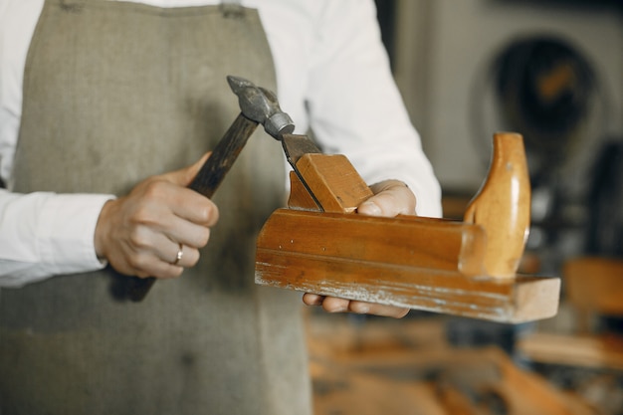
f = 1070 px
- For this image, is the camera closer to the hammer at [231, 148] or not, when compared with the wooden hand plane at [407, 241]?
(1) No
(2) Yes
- 1
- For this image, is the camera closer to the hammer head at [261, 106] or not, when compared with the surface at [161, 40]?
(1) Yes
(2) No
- 1
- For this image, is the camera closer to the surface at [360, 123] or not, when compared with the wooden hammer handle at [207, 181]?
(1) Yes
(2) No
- 2
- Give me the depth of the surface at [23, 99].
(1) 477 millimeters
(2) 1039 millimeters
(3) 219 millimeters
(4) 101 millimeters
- 2
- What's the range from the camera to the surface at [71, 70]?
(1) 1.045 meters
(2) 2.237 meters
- 1
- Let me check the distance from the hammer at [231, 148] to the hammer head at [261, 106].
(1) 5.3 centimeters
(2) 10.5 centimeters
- 1
